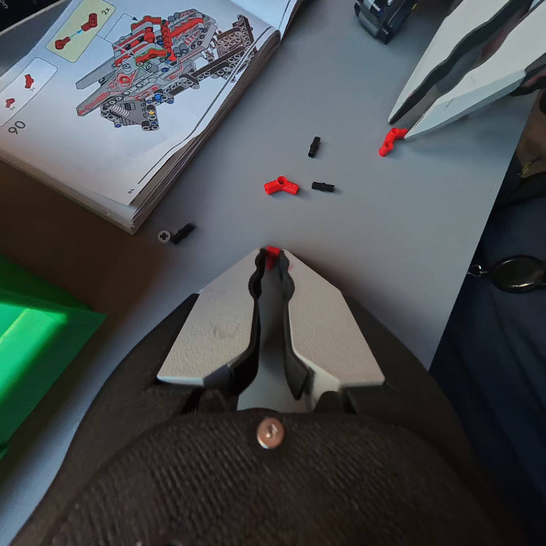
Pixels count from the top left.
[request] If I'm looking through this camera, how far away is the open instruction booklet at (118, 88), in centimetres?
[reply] Around 15.2 cm
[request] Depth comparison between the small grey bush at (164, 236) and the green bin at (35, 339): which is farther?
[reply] The small grey bush
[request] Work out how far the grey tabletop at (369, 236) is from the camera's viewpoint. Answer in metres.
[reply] Around 0.170 m
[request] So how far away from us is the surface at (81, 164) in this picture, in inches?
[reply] Around 5.5 in
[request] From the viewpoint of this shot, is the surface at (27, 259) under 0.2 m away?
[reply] Yes
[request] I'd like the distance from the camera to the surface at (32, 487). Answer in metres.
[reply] Around 0.114 m
